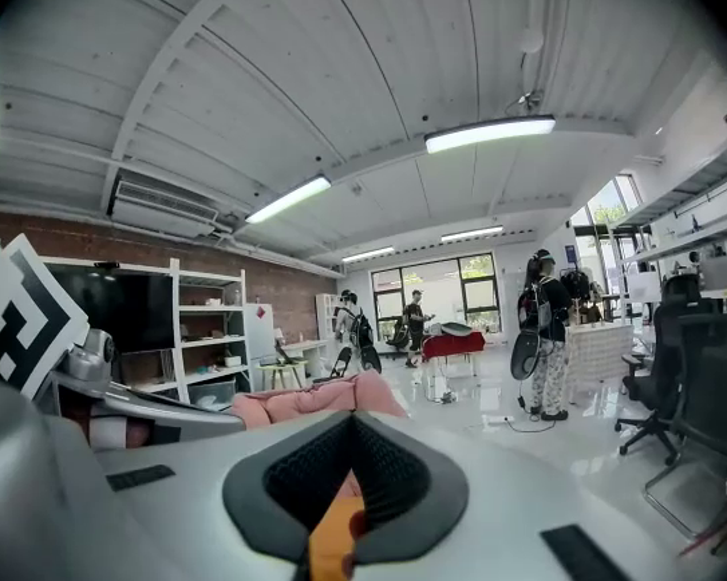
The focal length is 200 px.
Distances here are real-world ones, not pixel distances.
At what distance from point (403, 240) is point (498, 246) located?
2.293 m

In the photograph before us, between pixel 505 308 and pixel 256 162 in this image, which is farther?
pixel 505 308

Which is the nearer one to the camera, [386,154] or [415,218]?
[386,154]

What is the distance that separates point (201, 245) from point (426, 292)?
4.682 metres

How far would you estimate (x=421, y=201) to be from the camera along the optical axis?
3081 millimetres

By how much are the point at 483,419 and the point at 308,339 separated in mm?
3986

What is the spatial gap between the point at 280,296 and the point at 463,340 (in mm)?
3532

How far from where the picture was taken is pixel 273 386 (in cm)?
207.1

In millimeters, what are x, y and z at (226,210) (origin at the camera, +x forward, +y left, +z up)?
(2539, 1951, 1199)

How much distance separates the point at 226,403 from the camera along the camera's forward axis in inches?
80.47

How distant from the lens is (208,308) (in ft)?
6.986

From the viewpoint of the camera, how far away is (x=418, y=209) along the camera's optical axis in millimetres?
3321

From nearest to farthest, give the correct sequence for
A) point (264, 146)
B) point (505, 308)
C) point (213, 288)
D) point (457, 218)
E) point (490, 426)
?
1. point (490, 426)
2. point (264, 146)
3. point (213, 288)
4. point (457, 218)
5. point (505, 308)

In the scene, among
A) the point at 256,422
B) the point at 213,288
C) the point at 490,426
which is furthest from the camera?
the point at 213,288

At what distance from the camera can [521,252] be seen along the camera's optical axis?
163.10 inches

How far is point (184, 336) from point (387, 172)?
3267mm

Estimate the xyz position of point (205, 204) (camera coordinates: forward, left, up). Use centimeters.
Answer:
(214.5, 201.0, 116.8)

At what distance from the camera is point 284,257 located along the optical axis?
3839 mm

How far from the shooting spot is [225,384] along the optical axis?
6.847 feet

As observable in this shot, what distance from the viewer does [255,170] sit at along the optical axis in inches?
78.17

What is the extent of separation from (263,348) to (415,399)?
7.670 ft

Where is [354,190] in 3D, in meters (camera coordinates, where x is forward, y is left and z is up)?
(2.674, 0.119, 1.368)

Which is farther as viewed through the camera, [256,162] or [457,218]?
[457,218]
